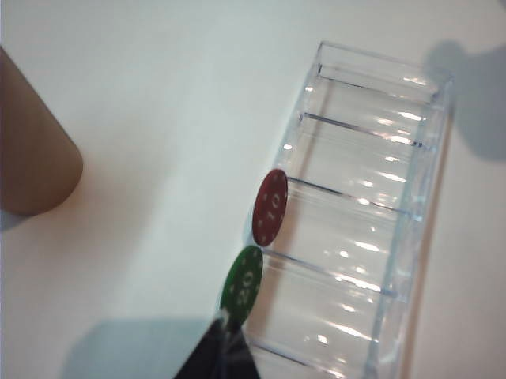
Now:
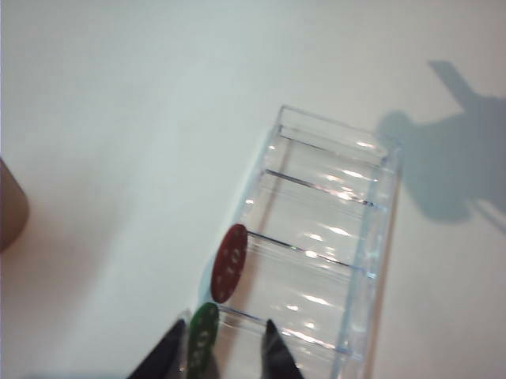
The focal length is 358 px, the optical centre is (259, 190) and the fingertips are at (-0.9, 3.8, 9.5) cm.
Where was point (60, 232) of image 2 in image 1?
[111, 182]
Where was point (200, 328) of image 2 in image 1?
[244, 269]
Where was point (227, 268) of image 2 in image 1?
[267, 213]
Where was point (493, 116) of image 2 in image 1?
out of view
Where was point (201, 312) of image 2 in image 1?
[244, 253]
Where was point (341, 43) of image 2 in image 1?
out of view
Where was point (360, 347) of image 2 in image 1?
[406, 289]
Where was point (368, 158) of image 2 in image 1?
[416, 95]
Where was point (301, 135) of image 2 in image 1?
[343, 74]
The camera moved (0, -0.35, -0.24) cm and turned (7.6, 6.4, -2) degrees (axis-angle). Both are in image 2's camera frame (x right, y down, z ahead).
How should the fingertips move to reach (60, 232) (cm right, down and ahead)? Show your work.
Match in image 1: (111, 182)
Lens distortion: small
With the camera's turn undone = (111, 182) rotated by (-7.6, -6.4, 2) degrees = (60, 224)
Parallax in y = 224 - 232 = -8 px, too small to triangulate
Depth ~ 19.4 cm
Right of the camera = (x - centre x) * depth / focal length = (60 - 259) * 19.4 / 358 = -10.8 cm
Down from the camera = (y - centre y) * depth / focal length = (232 - 190) * 19.4 / 358 = 2.3 cm
Offset = (right, down, depth) - fingertips = (-10.8, 2.3, 19.4) - (-0.9, 3.8, 9.5) = (-9.9, -1.5, 9.9) cm
Between the fingers? no
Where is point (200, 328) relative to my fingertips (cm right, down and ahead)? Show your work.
Match in image 1: (244, 269)
Lens distortion: small
With the camera's turn undone = (244, 269) rotated by (-7.6, -6.4, 2) degrees = (198, 321)
Parallax in y = 321 - 328 = -7 px, too small to triangulate
Depth ~ 14.7 cm
Right of the camera = (x - centre x) * depth / focal length = (200 - 259) * 14.7 / 358 = -2.4 cm
Down from the camera = (y - centre y) * depth / focal length = (328 - 190) * 14.7 / 358 = 5.7 cm
Offset = (right, down, depth) - fingertips = (-2.4, 5.7, 14.7) - (-0.9, 3.8, 9.5) = (-1.5, 1.9, 5.2) cm
Between the fingers? no
